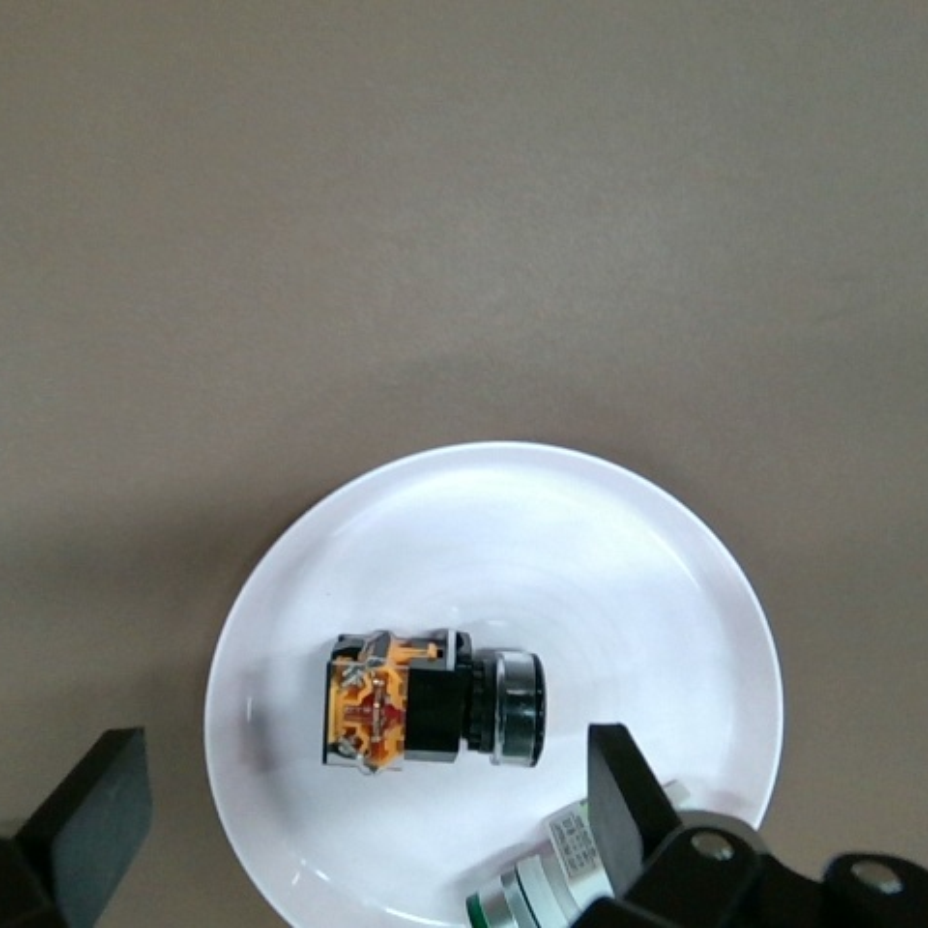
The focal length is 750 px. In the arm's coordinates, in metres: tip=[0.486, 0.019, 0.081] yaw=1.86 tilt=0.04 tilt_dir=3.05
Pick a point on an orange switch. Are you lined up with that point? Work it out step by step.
Orange switch: pixel (430, 702)
Where the gripper would land: (376, 637)
Error right in the picture ~ 0.016 m
Error up in the picture ~ -0.015 m
Picture right, in the arm's axes = (cos(yaw), sin(yaw)) = (cos(1.86), sin(1.86)) = (-0.285, 0.958)
Picture up, in the arm's axes = (-sin(yaw), cos(yaw)) = (-0.958, -0.285)
Move = error right * picture right + error up * picture up = 0.016 * (-0.285, 0.958) + (-0.015) * (-0.958, -0.285) = (0.010, 0.020) m
Target = tip + move = (0.486, 0.019) + (0.010, 0.020) = (0.496, 0.039) m
Length of the move = sqrt(0.010**2 + 0.020**2) = 0.022 m
Lined up (within 0.02 m)? 0.022 >= 0.02, so no
